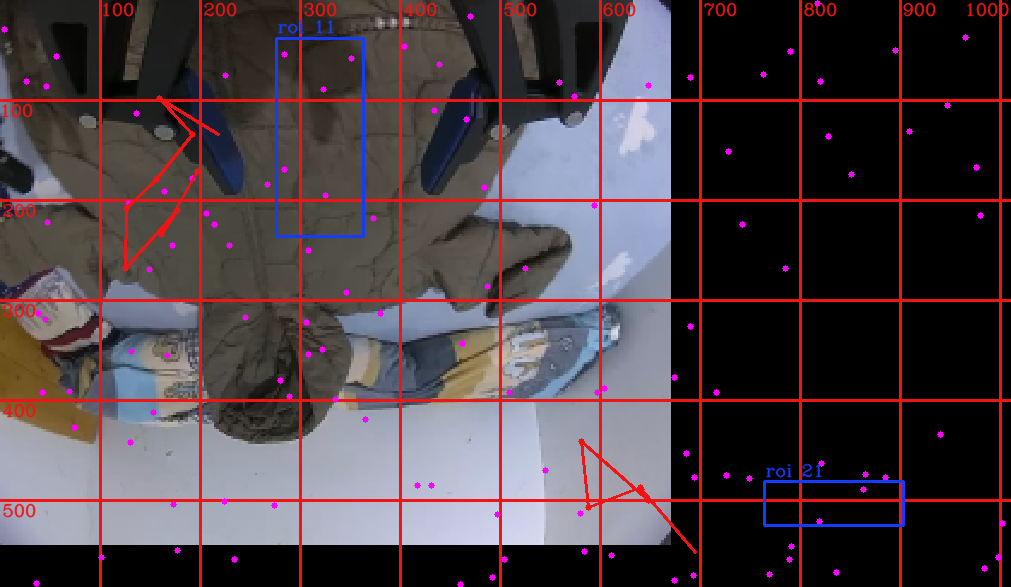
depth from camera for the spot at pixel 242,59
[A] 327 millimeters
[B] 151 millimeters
B
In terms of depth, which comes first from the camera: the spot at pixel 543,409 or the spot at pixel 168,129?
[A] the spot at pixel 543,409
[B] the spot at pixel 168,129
B
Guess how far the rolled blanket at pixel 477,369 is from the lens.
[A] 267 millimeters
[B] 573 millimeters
B
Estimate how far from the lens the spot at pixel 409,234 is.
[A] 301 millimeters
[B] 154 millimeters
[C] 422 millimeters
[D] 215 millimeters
A
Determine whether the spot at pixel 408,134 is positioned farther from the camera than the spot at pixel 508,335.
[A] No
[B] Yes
A
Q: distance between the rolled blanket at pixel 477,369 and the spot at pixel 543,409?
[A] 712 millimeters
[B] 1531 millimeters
A
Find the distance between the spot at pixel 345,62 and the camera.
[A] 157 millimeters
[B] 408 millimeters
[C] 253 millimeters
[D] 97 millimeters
A
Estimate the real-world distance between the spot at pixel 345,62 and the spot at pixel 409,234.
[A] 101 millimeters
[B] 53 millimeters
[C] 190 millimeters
C
